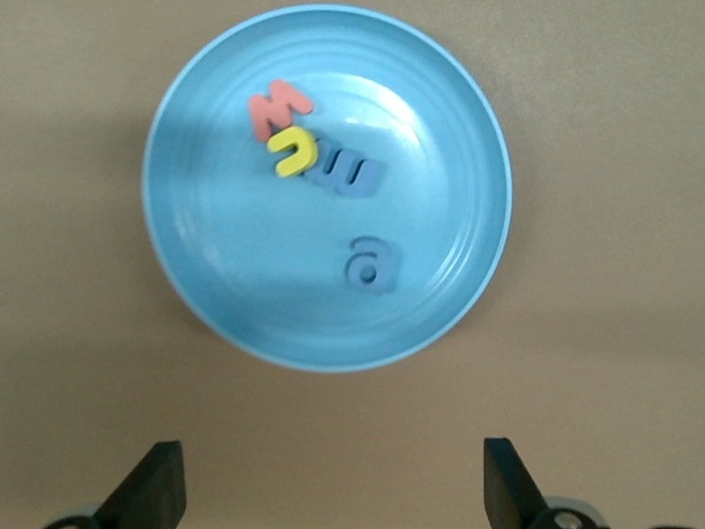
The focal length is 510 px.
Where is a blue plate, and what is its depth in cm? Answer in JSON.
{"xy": [236, 246], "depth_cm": 30.4}
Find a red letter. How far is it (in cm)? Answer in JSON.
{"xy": [276, 107], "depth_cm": 27.8}
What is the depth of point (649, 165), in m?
0.288
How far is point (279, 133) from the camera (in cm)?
27.9
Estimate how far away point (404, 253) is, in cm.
30.3
